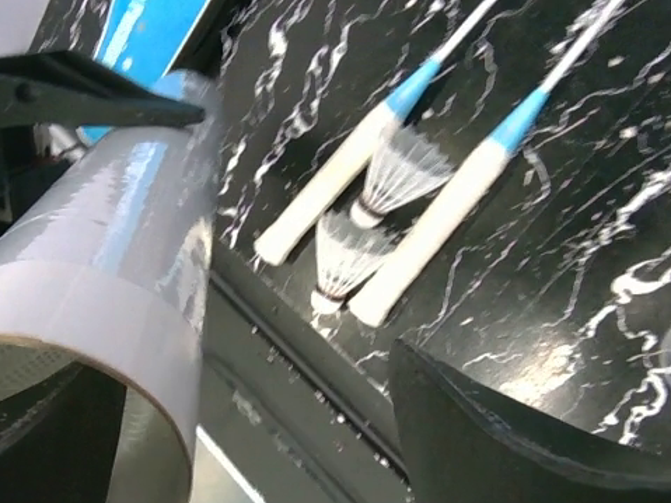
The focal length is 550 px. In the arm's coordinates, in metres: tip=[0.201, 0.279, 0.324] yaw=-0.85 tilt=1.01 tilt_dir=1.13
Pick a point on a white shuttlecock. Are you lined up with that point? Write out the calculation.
White shuttlecock: pixel (408, 168)
Where the gripper would land, going straight down: (259, 354)
Gap right in the picture ≈ -0.040 m, ignoring height (the point only appears right of the landing spot because of the viewpoint)
Gap up in the picture ≈ 0.103 m
Picture right, in the arm's axes = (cos(yaw), sin(yaw)) = (cos(-0.85), sin(-0.85)) = (0.660, -0.751)
Picture up, in the arm's axes = (-sin(yaw), cos(yaw)) = (0.751, 0.660)
Move = gap right × picture right + gap up × picture up = -0.040 × (0.660, -0.751) + 0.103 × (0.751, 0.660) = (0.051, 0.098) m
New position = tip + move = (0.201, 0.279) + (0.051, 0.098) = (0.252, 0.377) m
Length of the move = √(0.051² + 0.098²) = 0.110 m
Lined up (within 0.02 m)? 0.110 ≥ 0.02, so no
